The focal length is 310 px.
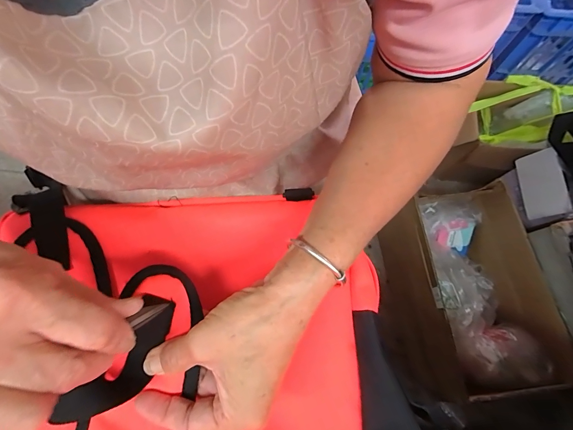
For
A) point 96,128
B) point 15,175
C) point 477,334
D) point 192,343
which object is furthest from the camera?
point 15,175

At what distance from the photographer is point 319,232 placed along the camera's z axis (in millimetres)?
212

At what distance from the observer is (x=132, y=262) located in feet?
0.872

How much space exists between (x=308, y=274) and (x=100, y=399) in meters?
0.172

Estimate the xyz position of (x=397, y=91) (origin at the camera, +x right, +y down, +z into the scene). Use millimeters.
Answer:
(85, -96, 236)

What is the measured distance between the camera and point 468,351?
0.700 meters

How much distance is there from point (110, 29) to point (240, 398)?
21.2cm

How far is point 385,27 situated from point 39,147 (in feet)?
0.789

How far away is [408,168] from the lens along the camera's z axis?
0.224m

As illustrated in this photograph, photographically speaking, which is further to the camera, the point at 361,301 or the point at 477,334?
the point at 477,334

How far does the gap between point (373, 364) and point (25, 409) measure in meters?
0.215

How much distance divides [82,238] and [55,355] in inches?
5.76

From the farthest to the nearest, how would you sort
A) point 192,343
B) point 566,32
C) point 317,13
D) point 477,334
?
point 566,32
point 477,334
point 192,343
point 317,13

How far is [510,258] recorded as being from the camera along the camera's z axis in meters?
0.781

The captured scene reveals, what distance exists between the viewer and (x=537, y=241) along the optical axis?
69.5 cm

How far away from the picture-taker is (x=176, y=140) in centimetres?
14.4

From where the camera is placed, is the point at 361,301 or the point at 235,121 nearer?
the point at 235,121

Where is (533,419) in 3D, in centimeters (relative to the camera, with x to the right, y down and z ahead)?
(53.0, 43.7, 70.8)

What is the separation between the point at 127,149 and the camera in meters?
0.147

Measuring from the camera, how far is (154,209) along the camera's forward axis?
11.27 inches

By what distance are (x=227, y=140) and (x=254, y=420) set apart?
167 millimetres

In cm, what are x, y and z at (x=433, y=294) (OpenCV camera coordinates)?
(33.1, 17.7, 71.8)

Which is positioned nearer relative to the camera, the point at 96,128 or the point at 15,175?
the point at 96,128
